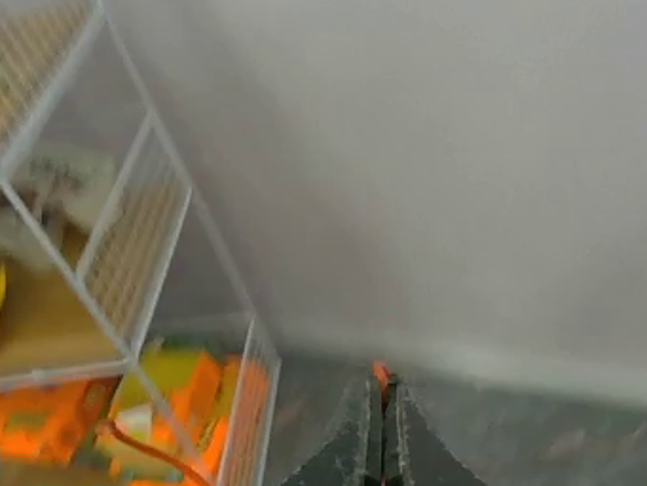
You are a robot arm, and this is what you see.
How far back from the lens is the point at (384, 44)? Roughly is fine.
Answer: 55cm
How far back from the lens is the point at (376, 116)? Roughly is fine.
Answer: 60cm
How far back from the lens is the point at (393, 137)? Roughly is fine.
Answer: 60cm
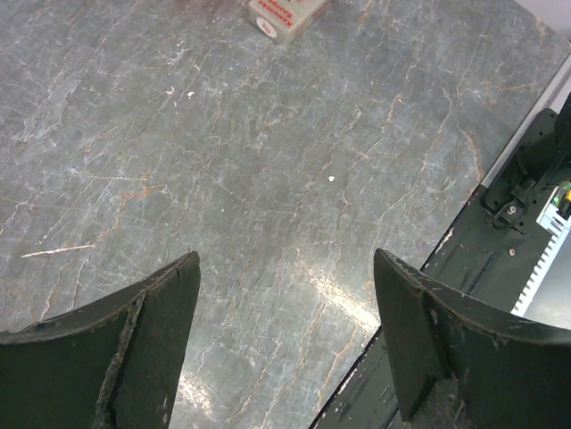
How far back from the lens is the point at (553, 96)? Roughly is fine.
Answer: 52cm
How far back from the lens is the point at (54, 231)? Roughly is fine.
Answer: 36cm
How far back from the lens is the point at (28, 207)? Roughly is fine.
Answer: 37cm
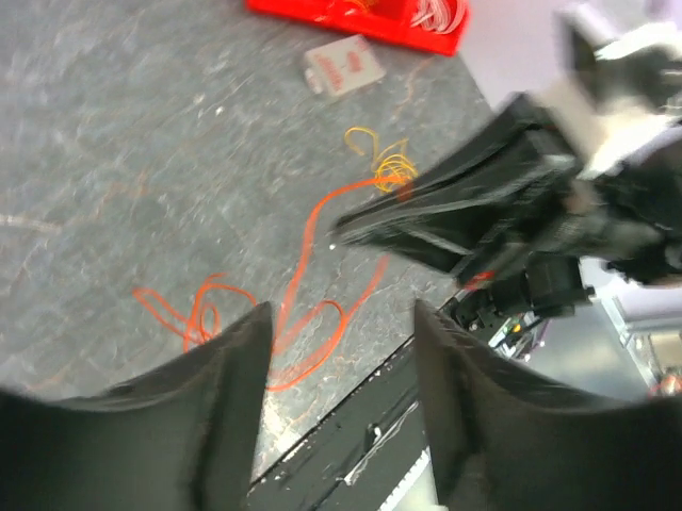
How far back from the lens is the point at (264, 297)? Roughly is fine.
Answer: 45cm
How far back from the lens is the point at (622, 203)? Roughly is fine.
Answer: 25cm
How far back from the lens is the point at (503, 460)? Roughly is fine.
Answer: 6cm
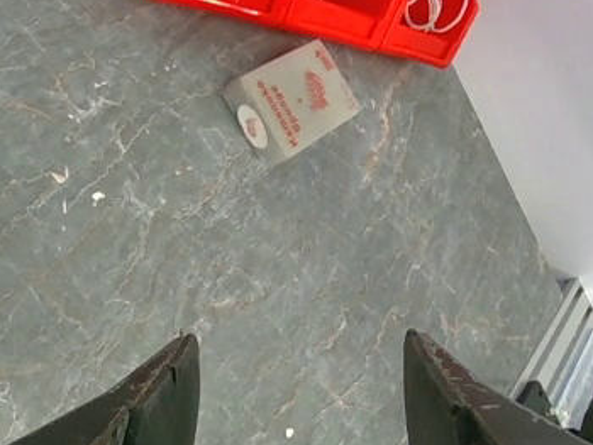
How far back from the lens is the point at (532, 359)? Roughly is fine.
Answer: 71cm
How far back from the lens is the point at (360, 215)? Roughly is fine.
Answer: 57cm
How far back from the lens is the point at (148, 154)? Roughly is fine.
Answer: 44cm
